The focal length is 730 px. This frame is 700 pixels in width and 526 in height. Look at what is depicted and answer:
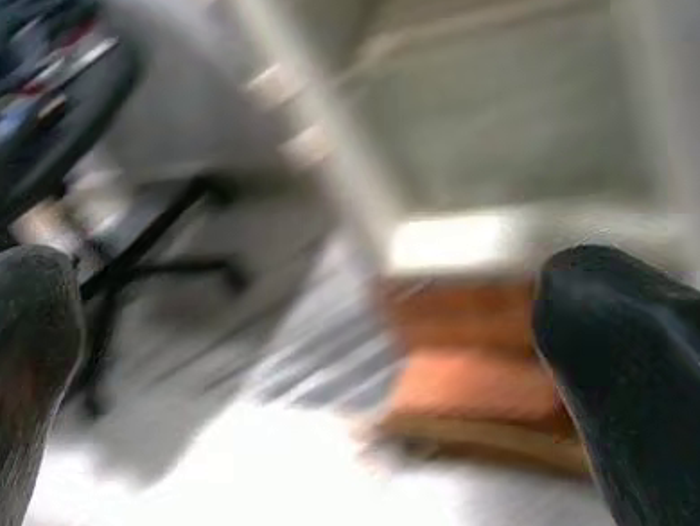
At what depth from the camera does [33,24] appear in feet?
3.595

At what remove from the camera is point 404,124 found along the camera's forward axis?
0.834 m

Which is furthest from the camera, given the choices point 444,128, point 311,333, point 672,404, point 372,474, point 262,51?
point 311,333

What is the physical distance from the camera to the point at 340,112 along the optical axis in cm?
81.0

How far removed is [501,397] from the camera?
3.062ft

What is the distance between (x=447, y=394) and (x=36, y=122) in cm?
70.5

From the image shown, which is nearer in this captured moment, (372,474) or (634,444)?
(634,444)

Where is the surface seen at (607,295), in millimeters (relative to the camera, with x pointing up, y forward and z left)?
(-4, 89, -30)

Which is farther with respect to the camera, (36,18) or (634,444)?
(36,18)

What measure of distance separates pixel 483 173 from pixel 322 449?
465mm

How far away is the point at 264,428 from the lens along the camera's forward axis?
1133 mm

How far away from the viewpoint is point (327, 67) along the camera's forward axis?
788 mm

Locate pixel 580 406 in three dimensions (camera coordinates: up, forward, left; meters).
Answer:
(-0.018, 0.095, -0.028)

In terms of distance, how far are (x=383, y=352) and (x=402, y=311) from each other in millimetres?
186

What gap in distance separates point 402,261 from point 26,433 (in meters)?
0.821

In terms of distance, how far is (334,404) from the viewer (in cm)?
110.9

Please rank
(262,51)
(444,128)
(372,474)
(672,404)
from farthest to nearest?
(372,474)
(444,128)
(262,51)
(672,404)

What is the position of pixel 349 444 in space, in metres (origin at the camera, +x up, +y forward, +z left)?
(-0.256, 1.051, 0.004)

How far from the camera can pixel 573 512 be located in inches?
34.77

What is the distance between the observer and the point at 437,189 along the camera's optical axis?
0.894 metres

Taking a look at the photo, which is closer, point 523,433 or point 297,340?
point 523,433

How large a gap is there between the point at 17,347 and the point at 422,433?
91.2 cm
